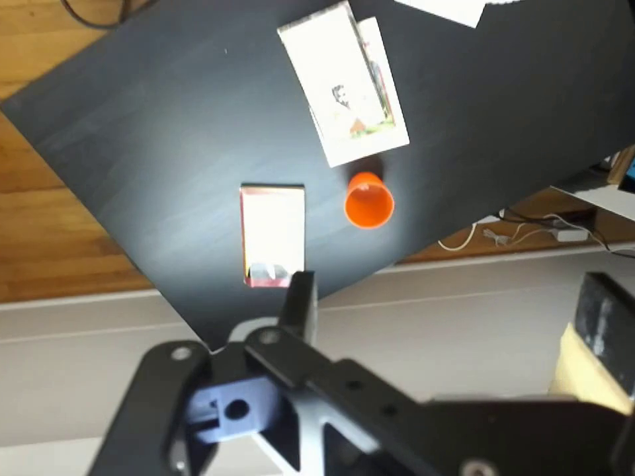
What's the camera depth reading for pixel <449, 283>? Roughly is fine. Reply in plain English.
Estimated at 126 centimeters.

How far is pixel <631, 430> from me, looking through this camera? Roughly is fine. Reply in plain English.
7 centimeters or so.

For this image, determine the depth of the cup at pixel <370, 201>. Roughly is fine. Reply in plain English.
Depth: 82 centimeters.

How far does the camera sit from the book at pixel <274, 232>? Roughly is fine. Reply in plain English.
Around 85 centimeters.

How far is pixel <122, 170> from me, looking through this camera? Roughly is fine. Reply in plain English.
Its depth is about 82 centimeters.

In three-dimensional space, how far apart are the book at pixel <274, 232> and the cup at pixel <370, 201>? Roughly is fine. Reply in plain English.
~17 centimeters

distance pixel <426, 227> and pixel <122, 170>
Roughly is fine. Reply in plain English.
Around 52 centimeters, point to point.

